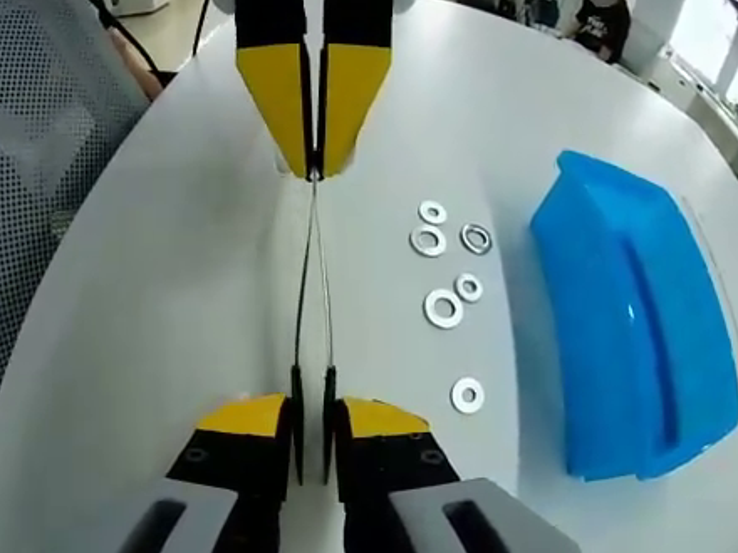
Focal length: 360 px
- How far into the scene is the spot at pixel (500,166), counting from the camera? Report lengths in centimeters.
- 23.2 centimeters, roughly.
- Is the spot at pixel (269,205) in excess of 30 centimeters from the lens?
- no
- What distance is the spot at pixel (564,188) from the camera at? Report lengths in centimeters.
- I'd say 16.7 centimeters.
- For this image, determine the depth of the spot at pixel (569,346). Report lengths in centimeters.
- It's 15.6 centimeters away.
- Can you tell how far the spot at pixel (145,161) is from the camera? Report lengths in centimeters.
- Close to 17.5 centimeters.
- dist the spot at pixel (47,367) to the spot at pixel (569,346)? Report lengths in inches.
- I'd say 9.6 inches.
